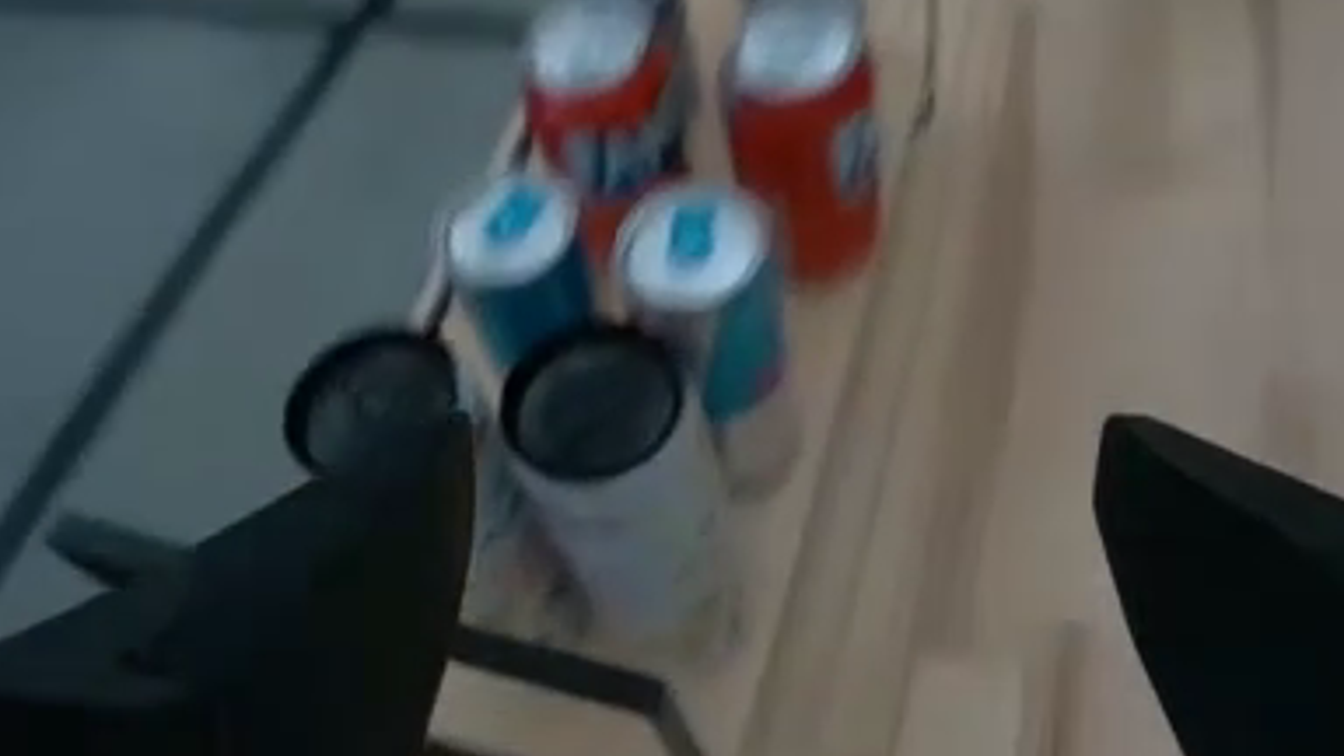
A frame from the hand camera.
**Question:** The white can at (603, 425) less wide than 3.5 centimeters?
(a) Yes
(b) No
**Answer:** b

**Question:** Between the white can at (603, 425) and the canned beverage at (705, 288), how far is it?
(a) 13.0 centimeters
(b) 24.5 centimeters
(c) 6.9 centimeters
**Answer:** c

